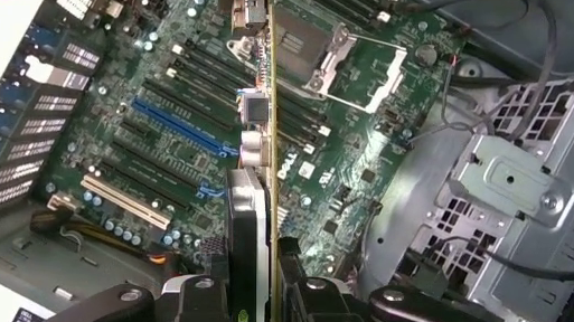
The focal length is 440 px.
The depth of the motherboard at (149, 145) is 40.1 cm.
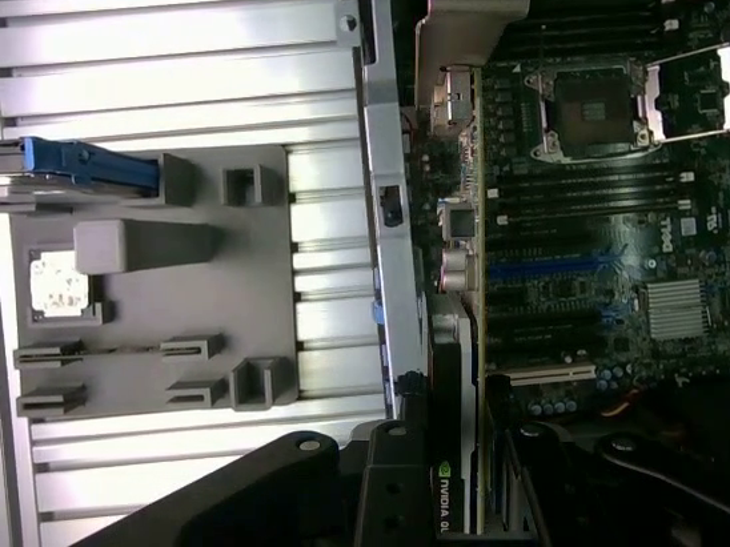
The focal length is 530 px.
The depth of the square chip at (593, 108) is 40.3 cm.
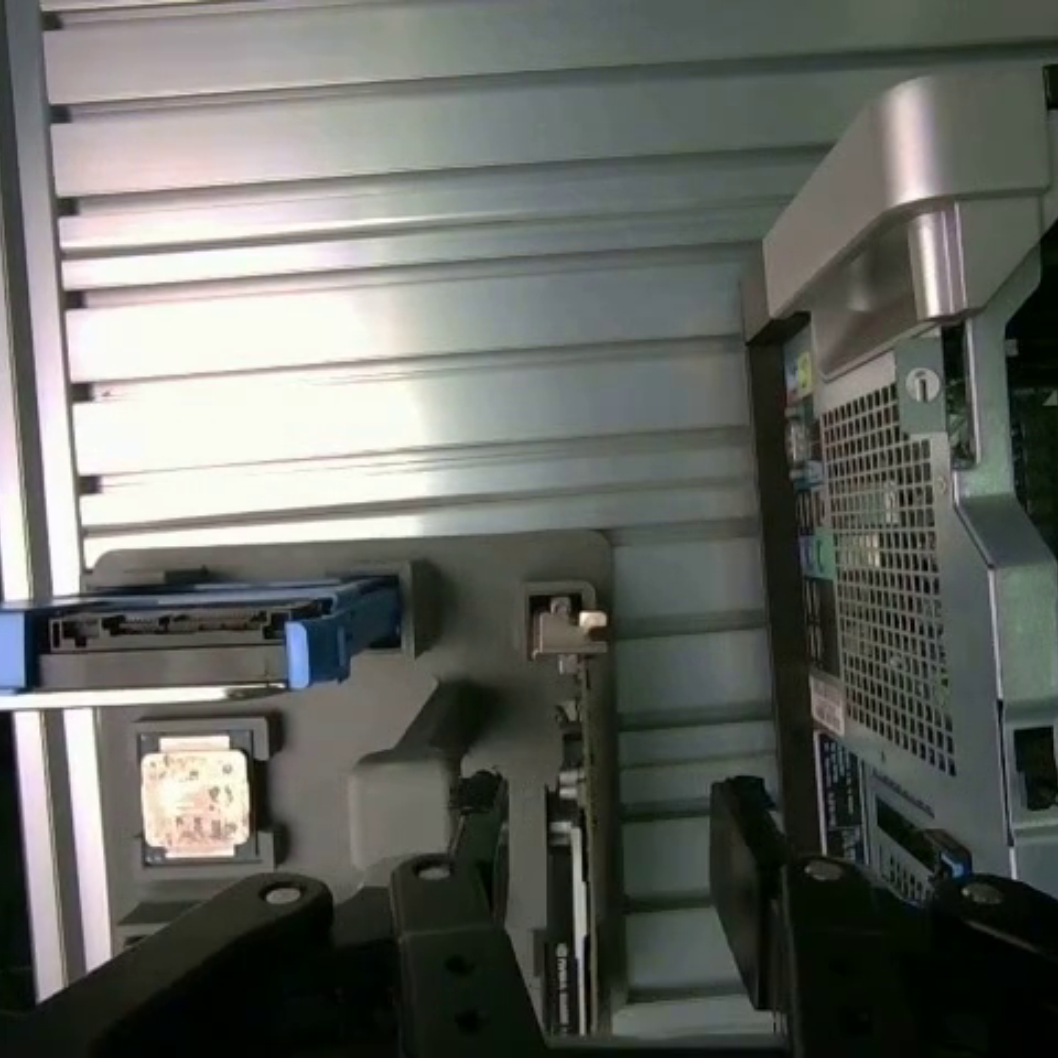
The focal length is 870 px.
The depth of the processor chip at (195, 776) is 35.1 cm.
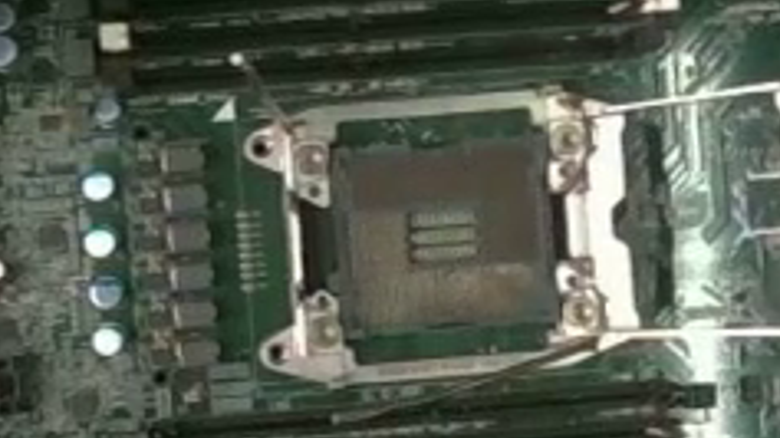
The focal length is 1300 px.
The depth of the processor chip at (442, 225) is 35.2 cm.
